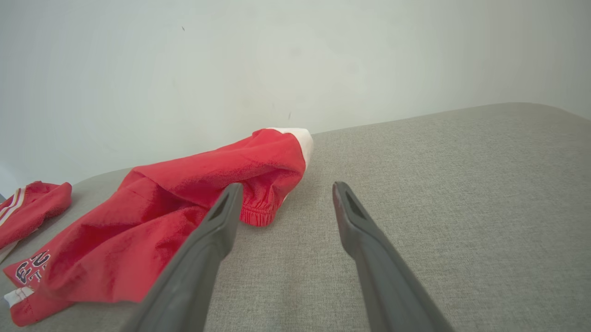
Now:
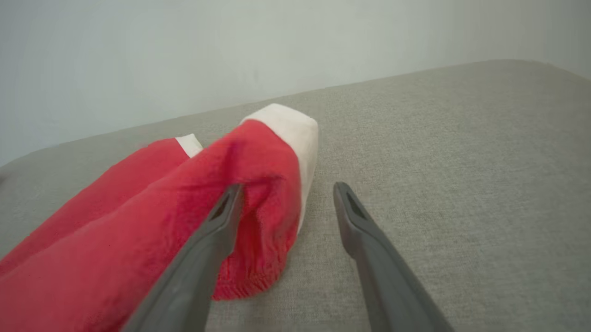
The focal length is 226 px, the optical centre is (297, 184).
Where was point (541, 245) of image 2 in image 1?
[525, 250]
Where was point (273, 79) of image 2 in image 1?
[305, 119]
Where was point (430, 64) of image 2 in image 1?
[445, 106]
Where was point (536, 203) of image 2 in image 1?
[523, 220]
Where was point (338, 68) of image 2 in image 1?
[361, 110]
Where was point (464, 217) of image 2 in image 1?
[464, 229]
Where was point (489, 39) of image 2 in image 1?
[498, 84]
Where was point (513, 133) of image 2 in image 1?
[509, 167]
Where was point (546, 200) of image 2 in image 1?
[532, 218]
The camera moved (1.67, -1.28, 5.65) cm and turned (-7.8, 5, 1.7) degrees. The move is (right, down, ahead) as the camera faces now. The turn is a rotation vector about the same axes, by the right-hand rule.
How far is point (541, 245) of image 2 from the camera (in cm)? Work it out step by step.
In image 1: (525, 250)
Lens distortion: too large to triangulate
Depth by eye ≈ 11.6 cm
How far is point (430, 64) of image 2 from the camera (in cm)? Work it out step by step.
In image 1: (445, 106)
Lens distortion: small
Corrected for the turn = (445, 106) rotated by (7.8, -5, -1.7) degrees = (423, 71)
Shift in x = 423 − 430 = -7 px, too small to triangulate
Depth by eye ≈ 45.1 cm
